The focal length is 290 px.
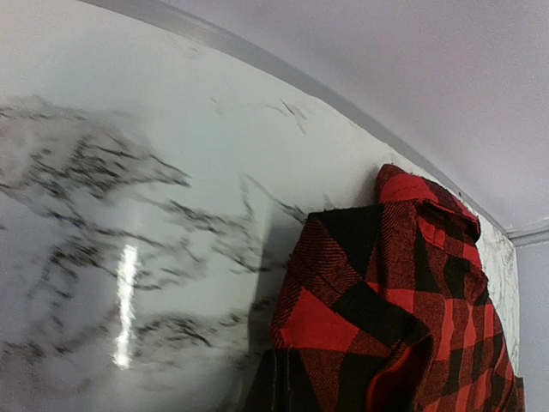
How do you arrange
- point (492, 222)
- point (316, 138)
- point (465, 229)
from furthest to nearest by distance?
point (492, 222) > point (465, 229) > point (316, 138)

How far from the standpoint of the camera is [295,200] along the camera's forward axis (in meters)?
0.12

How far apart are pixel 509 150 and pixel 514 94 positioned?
0.09 meters

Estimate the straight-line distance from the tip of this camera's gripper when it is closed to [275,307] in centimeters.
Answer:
2.0

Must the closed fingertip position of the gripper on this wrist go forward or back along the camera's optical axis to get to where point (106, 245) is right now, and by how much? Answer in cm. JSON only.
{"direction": "back", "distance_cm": 1.9}

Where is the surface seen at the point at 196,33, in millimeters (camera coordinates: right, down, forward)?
(-39, -84, 115)

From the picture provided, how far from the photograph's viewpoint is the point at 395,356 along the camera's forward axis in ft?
0.35

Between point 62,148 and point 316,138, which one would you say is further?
point 316,138

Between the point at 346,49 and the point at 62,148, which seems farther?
the point at 346,49

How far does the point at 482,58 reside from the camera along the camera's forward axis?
0.427 feet

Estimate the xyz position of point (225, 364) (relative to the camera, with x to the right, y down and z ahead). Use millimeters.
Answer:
(-18, 51, 87)

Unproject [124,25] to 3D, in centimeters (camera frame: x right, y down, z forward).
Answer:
(-6.3, -7.6, 8.9)

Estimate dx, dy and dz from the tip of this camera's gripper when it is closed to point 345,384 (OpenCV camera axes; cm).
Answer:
(2.5, 1.5, 0.6)

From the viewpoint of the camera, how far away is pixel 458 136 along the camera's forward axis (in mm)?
213

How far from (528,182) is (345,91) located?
28.9 centimetres

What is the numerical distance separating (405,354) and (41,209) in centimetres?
14.4

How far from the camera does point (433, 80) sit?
15.8 cm

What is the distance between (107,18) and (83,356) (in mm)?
123

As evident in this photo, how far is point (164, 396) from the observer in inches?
2.84

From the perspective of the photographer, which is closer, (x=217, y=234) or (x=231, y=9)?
(x=217, y=234)

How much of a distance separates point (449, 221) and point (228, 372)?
0.563 ft

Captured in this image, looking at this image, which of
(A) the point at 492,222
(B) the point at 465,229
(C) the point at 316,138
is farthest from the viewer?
(A) the point at 492,222

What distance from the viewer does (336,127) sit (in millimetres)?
152

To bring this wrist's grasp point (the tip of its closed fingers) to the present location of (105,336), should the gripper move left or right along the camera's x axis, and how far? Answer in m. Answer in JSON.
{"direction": "left", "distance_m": 0.051}

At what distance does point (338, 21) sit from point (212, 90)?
79mm

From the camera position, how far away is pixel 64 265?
6.5 cm

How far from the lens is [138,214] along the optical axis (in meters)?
0.08
